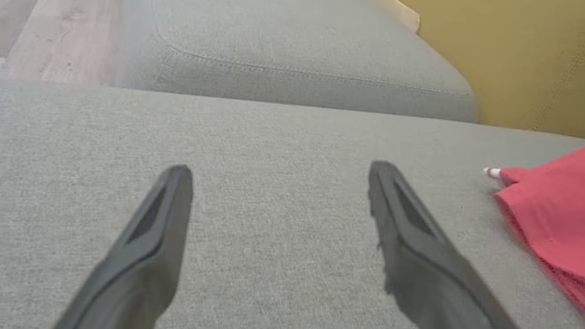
Checking: how far is the point at column 277, row 62 from my camera right now? I need it in centimetres. Use a full sentence. In this image, the depth of the point at column 277, row 62 is roughly 61.7 centimetres.
What distance separates the point at column 158, row 145 from the camera? I need it in centimetres. Use a full sentence. The range from the camera to the point at column 158, row 145 is 31.3 centimetres.
Which is the closer of the two, the point at column 430, row 289 or the point at column 341, row 102? Use a full sentence. From the camera's viewpoint, the closer of the point at column 430, row 289 and the point at column 341, row 102 is the point at column 430, row 289.
What's the distance from my viewpoint to the point at column 505, row 220? I need it in centimetres. Use a full sentence. The z-distance from the camera to the point at column 505, row 220 is 34.4 centimetres.
Could you estimate how far the point at column 346, row 13 is from the camera? I need it in centimetres. Use a full sentence. The point at column 346, row 13 is at a depth of 81.9 centimetres.
How far into the scene is the point at column 158, row 292, counting from the camera? I need it in centimetres. Use a full sentence. The photo places the point at column 158, row 292 at a depth of 8.1 centimetres.
